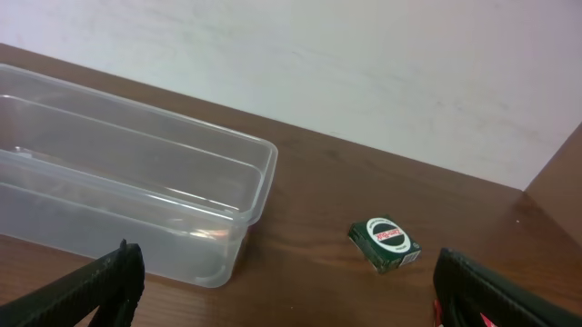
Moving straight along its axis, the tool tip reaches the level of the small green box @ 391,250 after 0.193 m.
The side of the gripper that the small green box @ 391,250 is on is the right.
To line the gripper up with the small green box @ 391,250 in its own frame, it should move 0.116 m to the right and 0.160 m down.
